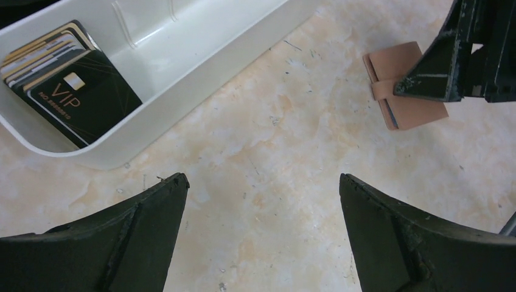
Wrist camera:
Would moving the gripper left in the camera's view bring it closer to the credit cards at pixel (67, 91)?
Yes
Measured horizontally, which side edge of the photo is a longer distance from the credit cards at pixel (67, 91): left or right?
Right
